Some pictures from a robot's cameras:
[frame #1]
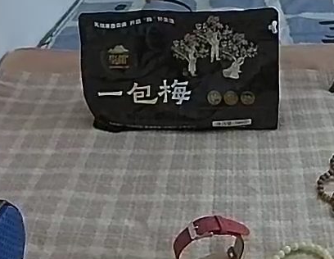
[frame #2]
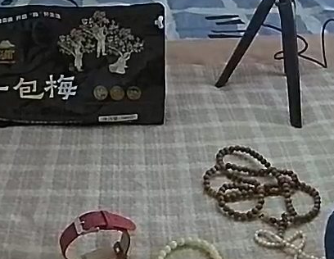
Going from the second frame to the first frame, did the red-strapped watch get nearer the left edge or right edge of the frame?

right edge

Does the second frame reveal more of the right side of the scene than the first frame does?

yes

